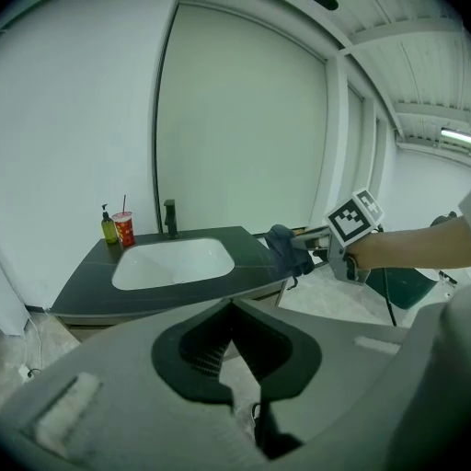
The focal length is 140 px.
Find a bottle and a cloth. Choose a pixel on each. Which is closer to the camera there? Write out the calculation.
Bottle: pixel (106, 227), depth ~ 49.8 cm
Cloth: pixel (287, 247), depth ~ 31.2 cm
Depths: 31.2 < 49.8
Closer to the camera: cloth
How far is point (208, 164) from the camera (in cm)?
85.9
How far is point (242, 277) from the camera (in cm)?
42.1
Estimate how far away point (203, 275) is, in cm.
53.5
